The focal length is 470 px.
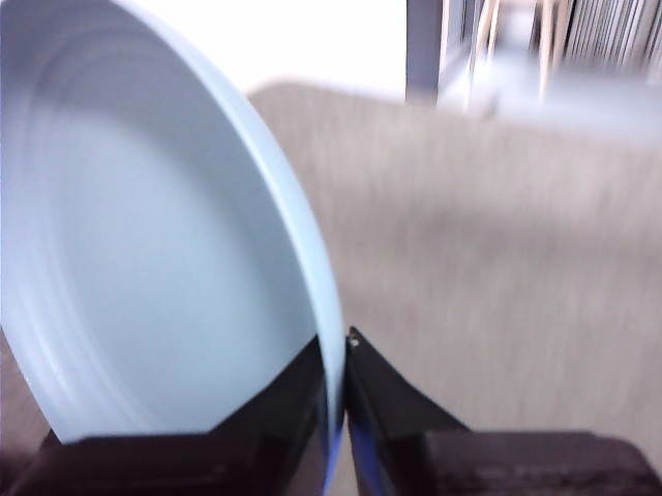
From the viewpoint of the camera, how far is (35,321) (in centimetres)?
20.1

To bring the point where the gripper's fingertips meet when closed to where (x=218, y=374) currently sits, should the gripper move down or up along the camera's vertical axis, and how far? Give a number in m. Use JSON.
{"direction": "down", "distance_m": 0.019}

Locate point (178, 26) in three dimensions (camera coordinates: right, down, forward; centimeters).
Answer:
(-26.5, -36.8, 78.0)

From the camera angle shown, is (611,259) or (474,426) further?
(611,259)

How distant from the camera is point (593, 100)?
250.6 cm

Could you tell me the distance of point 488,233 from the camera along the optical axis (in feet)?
1.846

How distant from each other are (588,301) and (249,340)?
0.421m

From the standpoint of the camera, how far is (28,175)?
18.3cm

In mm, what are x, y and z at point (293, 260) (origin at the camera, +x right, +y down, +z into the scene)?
(-13, 3, 131)

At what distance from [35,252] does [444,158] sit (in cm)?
59.2

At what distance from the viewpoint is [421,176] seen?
668mm

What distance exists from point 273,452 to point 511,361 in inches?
15.84

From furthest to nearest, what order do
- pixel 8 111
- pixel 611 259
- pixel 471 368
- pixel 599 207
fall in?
pixel 599 207 > pixel 611 259 > pixel 471 368 > pixel 8 111

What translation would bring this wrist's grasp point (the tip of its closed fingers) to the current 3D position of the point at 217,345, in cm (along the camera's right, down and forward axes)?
(-4.3, 0.7, 3.4)

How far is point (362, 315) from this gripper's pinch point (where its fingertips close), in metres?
0.346

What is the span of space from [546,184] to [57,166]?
596 millimetres

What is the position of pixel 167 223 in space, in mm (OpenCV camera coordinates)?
(-59, -9, 160)

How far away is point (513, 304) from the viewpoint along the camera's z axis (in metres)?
0.474

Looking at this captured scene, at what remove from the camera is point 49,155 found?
0.176 metres

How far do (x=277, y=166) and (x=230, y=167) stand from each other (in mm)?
34

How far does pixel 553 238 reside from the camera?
54.7cm

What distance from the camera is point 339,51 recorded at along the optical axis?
1.186 meters

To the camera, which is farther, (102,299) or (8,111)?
(102,299)

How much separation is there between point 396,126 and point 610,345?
0.485m

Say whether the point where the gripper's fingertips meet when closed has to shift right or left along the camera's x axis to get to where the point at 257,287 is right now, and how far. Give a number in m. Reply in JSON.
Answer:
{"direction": "left", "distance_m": 0.026}

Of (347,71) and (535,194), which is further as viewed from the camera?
(347,71)

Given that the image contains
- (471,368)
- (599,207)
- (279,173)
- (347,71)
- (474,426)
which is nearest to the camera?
(279,173)
